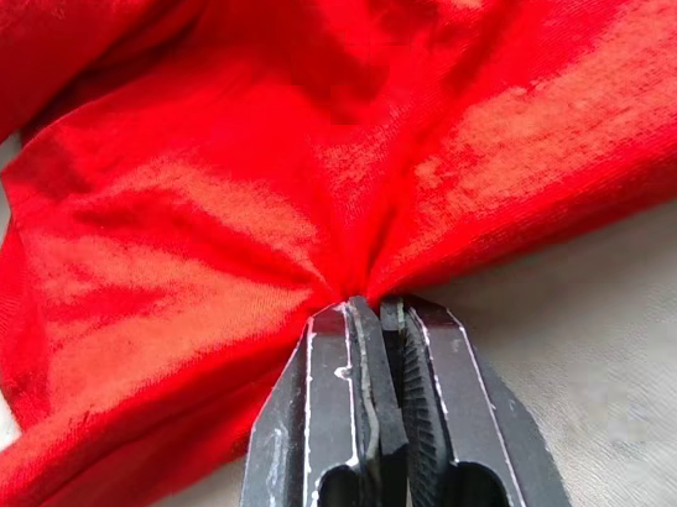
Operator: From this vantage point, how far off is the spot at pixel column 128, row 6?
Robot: 13.2 centimeters
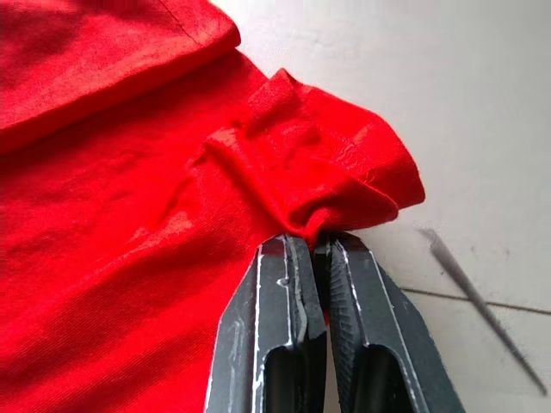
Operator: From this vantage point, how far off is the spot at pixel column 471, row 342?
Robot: 11.3 centimeters
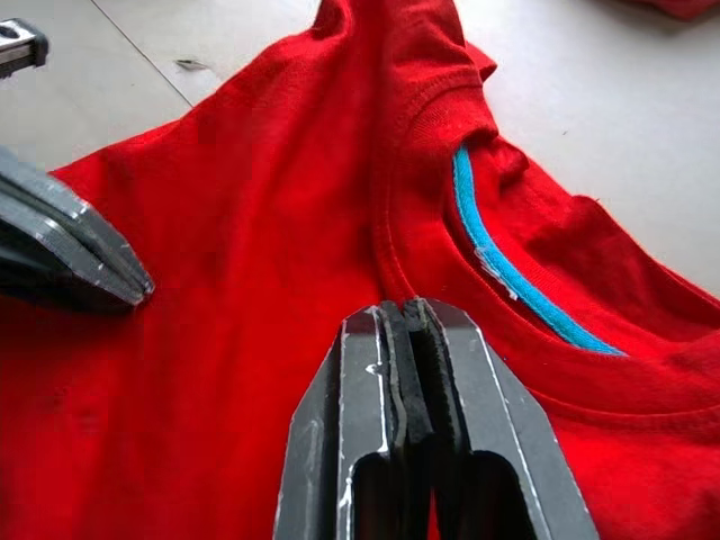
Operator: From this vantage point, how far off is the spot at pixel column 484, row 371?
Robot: 6.7 centimeters
